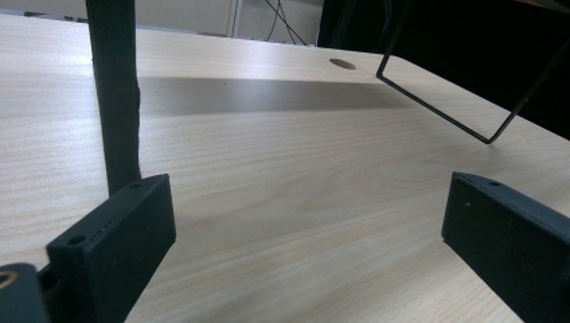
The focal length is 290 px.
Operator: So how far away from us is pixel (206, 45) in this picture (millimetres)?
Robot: ~351 millimetres
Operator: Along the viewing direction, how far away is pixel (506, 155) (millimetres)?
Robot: ~285 millimetres
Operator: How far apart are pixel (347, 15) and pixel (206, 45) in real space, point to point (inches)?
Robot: ~43.2 inches
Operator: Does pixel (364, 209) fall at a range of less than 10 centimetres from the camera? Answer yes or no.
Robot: No
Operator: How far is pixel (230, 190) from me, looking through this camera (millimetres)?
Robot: ~158 millimetres
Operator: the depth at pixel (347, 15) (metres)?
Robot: ~1.259 metres
